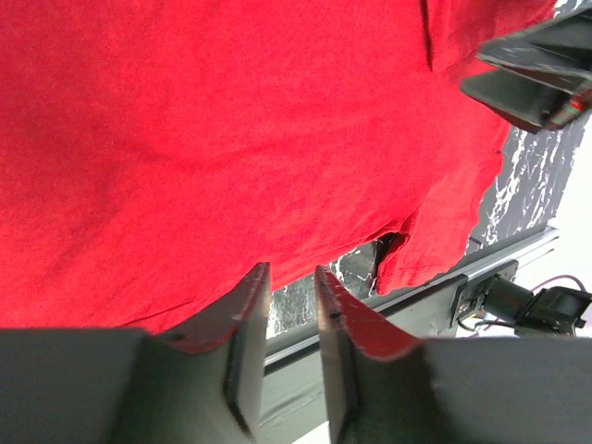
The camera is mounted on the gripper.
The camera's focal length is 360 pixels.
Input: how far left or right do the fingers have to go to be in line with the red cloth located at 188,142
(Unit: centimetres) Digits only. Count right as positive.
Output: -6.7
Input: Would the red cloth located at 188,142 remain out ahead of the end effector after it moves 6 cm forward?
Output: yes
